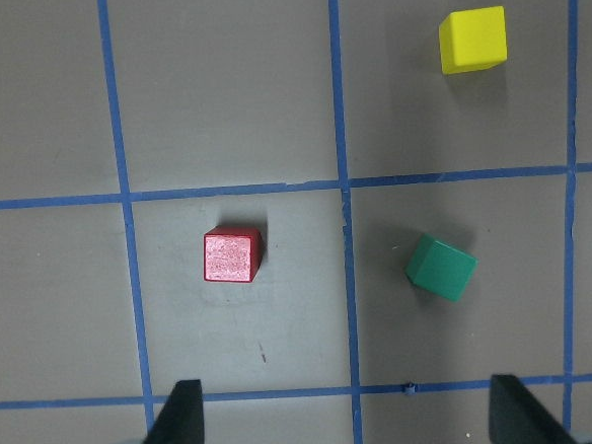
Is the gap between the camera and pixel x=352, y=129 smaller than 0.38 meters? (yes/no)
no
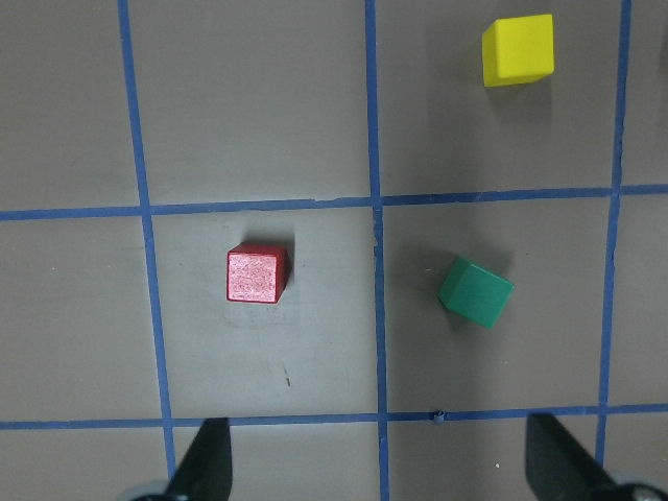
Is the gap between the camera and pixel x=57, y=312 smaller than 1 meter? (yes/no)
yes
